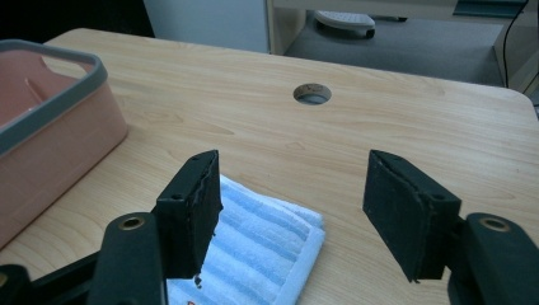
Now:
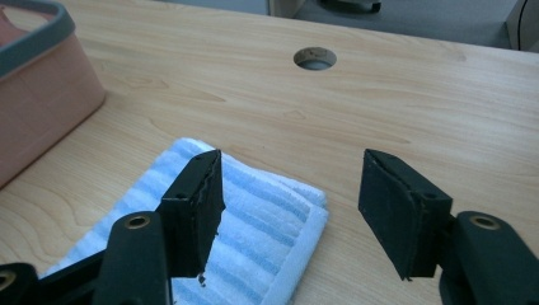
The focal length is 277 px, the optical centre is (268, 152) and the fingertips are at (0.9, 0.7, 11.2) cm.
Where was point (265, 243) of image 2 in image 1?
[272, 259]
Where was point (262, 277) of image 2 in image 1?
[270, 288]
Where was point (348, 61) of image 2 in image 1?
[342, 96]
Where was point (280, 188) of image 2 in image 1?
[284, 212]
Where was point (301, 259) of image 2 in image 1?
[303, 272]
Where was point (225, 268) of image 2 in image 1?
[240, 281]
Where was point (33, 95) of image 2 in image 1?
[72, 134]
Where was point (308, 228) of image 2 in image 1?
[308, 246]
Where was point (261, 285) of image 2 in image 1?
[269, 294]
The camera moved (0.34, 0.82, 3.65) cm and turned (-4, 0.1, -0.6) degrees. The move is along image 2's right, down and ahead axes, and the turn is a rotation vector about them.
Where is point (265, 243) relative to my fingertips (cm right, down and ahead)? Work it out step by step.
Match in image 1: (272, 259)
Lens distortion: small
Without the rotation = (272, 259) rotated by (4, -0.1, 0.6) degrees = (270, 237)
Disparity in y = 237 − 243 = -6 px, too small to triangulate
Depth by eye ≈ 16.6 cm
Right of the camera = (x − centre x) × depth ÷ focal length = (265 − 268) × 16.6 ÷ 277 = -0.2 cm
Down from the camera = (y − centre y) × depth ÷ focal length = (243 − 152) × 16.6 ÷ 277 = 5.5 cm
From the fingertips = (right, down, depth) − fingertips = (-0.2, 5.5, 16.6) − (0.9, 0.7, 11.2) = (-1.1, 4.8, 5.4) cm
Between the fingers? no
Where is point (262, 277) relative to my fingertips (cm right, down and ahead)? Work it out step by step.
Match in image 1: (270, 288)
Lens distortion: small
Without the rotation = (270, 288) rotated by (4, -0.1, 0.6) degrees = (268, 265)
Disparity in y = 265 − 277 = -12 px
Pixels from centre = 265 − 152 = 113 px
Depth = (focal length × move down − pixels from centre × move ahead) ÷ disparity = (277 × 0.82 − 113 × 3.65) ÷ (-12) = (227.14 − 412.45) ÷ (-12) = -185.31 ÷ (-12) = 15.4 cm
Right of the camera = (x − centre x) × depth ÷ focal length = (262 − 268) × 15.4 ÷ 277 = -0.3 cm
Down from the camera = (y − centre y) × depth ÷ focal length = (277 − 152) × 15.4 ÷ 277 = 6.9 cm
From the fingertips = (right, down, depth) − fingertips = (-0.3, 6.9, 15.4) − (0.9, 0.7, 11.2) = (-1.2, 6.2, 4.2) cm
Between the fingers? no
